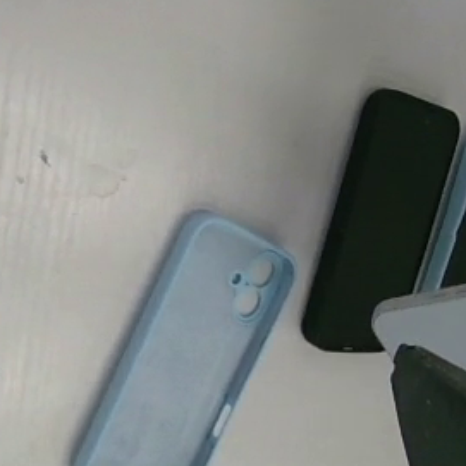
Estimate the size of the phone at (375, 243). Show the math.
Real size ≈ 15.1 cm
Edge pixels: (345, 352), (417, 99)
Size in pixels = √((417 − 345)² + (352 − 99)²) = 263 px
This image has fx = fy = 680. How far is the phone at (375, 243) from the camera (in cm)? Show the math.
Depth = focal length × real size / size in pixels = 680 × 15.1 / 263 = 39.0 cm
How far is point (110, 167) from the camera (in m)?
0.296
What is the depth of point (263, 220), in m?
0.353
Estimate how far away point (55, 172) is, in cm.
28.3
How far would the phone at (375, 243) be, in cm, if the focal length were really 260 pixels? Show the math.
Depth = focal length × real size / size in pixels = 260 × 15.1 / 263 = 14.9 cm
